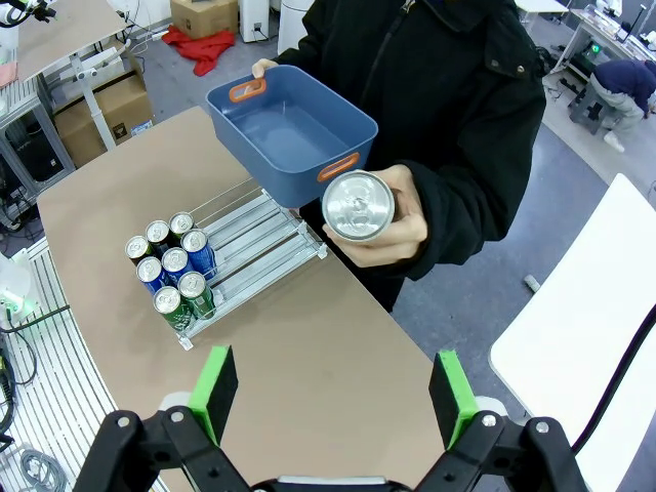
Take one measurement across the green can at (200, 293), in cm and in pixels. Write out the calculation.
True size ≈ 4.7 cm
Edges: (186, 301), (209, 289)
Size in pixels = √((209 - 186)² + (301 - 289)²) = 26 px
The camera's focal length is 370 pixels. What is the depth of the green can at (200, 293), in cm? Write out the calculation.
Depth = focal length × true size / size in pixels = 370 × 4.7 / 26 = 66.9 cm
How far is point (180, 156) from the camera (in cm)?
95.6
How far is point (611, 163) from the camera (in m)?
2.634
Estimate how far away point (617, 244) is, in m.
0.981
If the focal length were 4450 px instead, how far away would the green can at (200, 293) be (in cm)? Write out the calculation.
Depth = focal length × true size / size in pixels = 4450 × 4.7 / 26 = 804.4 cm
